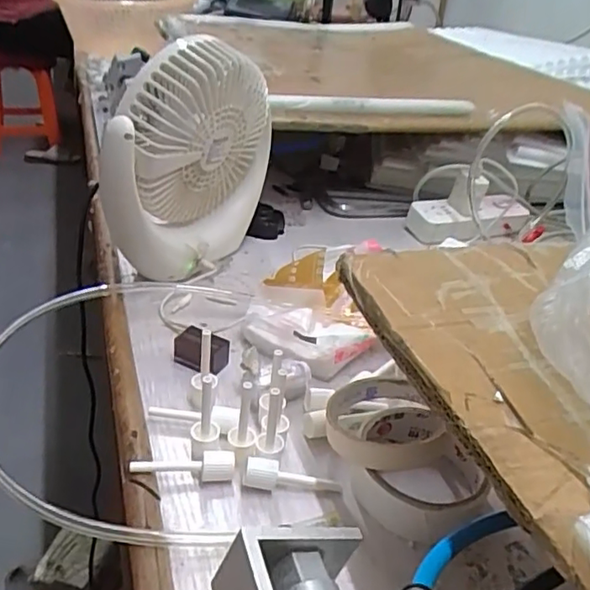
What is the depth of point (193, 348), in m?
0.465
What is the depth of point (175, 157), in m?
0.517
